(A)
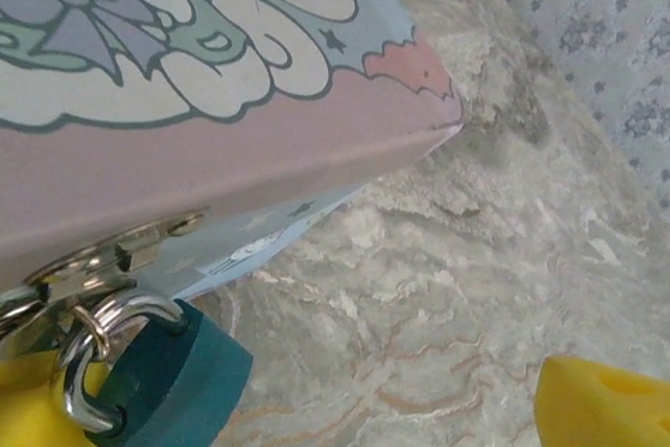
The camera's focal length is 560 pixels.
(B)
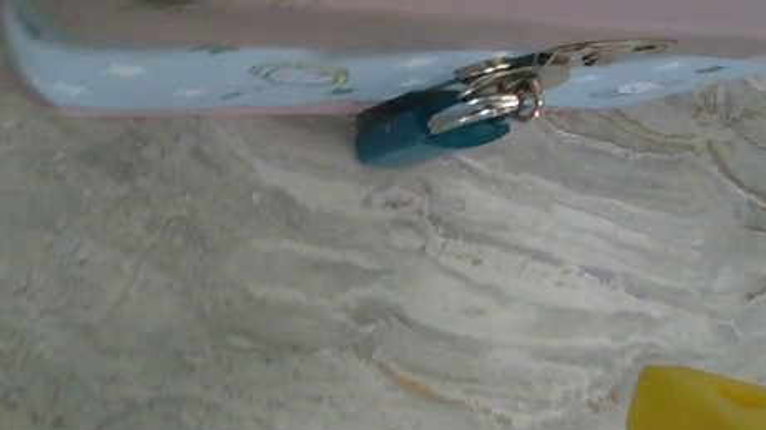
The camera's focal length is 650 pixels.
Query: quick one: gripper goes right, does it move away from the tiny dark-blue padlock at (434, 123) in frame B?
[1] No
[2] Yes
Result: [1]
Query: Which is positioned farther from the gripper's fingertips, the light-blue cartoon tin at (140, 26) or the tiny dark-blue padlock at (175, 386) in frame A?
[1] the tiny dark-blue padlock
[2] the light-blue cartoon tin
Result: [2]
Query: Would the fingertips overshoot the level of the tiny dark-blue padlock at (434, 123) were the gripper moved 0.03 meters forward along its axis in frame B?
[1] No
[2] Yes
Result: [1]
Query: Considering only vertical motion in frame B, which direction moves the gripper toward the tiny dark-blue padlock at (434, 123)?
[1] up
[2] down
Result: [1]
